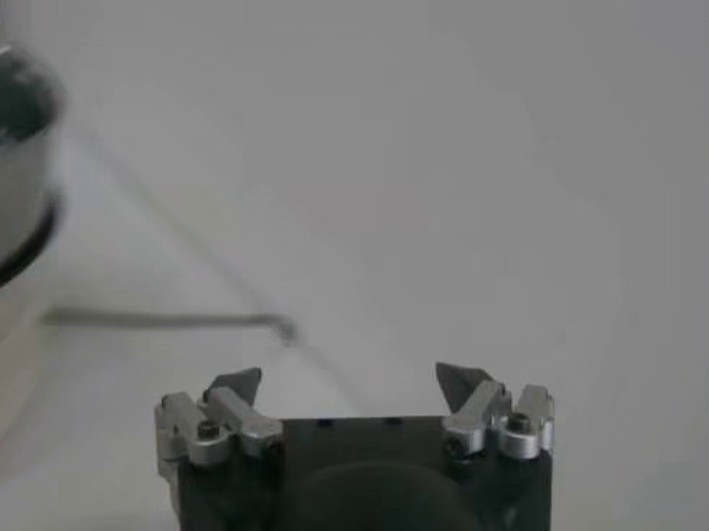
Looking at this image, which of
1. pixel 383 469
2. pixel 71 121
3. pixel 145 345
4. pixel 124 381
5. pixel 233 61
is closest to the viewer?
pixel 383 469

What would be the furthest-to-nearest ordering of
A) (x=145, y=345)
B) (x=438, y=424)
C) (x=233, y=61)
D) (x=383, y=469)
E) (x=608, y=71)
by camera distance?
1. (x=233, y=61)
2. (x=145, y=345)
3. (x=608, y=71)
4. (x=438, y=424)
5. (x=383, y=469)

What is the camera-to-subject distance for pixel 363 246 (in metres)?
0.45

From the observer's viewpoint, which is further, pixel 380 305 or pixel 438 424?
pixel 380 305

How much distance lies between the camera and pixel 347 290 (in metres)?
0.47

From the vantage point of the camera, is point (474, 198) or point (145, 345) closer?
point (474, 198)

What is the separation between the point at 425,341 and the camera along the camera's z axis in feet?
1.42

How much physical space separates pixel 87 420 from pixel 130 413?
3.2 cm

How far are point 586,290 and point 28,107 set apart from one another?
389 millimetres

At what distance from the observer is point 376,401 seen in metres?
0.48

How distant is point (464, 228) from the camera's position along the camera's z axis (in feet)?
1.28

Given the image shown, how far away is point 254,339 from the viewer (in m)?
0.51

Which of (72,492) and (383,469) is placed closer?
(383,469)

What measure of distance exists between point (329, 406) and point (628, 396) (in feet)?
0.85

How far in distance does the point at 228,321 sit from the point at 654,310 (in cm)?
39.7

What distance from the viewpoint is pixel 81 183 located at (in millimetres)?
652

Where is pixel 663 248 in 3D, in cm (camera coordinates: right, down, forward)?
(20.2, -1.1, 31.6)

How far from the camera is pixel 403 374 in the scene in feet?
1.48

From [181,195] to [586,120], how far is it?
0.47 m

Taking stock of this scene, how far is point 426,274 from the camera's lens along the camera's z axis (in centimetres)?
42.0

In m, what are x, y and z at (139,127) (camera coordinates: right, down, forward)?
(-0.286, -0.183, 0.624)

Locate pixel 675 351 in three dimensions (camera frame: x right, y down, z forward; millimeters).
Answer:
(215, 58, 322)

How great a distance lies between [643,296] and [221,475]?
30.6cm
